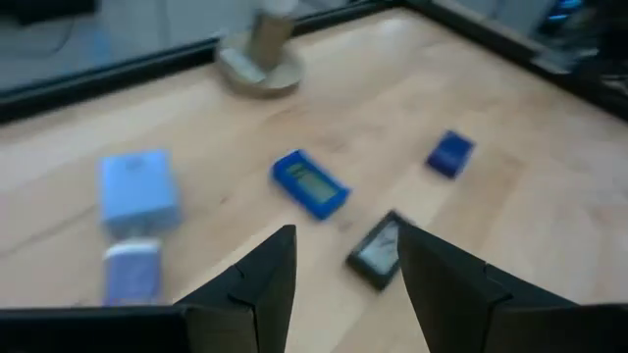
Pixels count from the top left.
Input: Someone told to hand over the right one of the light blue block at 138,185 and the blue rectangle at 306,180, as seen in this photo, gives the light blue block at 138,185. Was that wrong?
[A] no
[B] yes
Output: [B] yes
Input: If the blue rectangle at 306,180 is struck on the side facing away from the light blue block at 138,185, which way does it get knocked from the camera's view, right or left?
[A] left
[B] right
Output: [A] left
